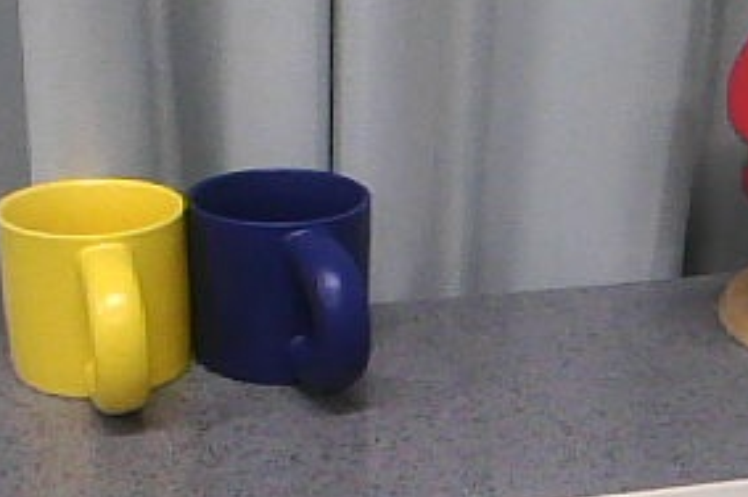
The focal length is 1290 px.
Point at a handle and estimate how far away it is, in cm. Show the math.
Position in the image: (109, 276)
Opposite edges: (108, 243), (123, 412)
Size in pixels = √((123 - 108)² + (412 - 243)²) = 170 px
True size ≈ 7.4 cm
Depth = focal length × true size / size in pixels = 1290 × 7.4 / 170 = 56.2 cm
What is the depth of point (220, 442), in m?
0.564
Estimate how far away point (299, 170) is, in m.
0.651
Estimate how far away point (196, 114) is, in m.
0.668
